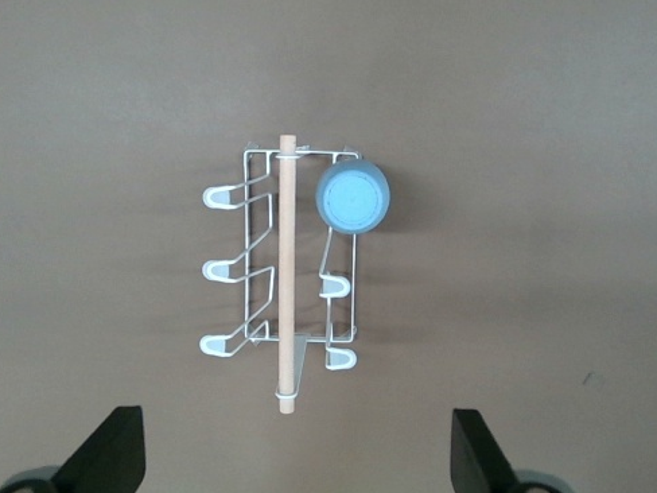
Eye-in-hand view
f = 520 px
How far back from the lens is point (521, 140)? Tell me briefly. The z-distance from the camera to point (521, 140) is 601 mm.
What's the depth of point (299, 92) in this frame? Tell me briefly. The distance from the camera to point (299, 92) is 598 mm.
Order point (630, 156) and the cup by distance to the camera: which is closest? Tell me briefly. Of point (630, 156) and the cup, the shallower in depth is the cup.
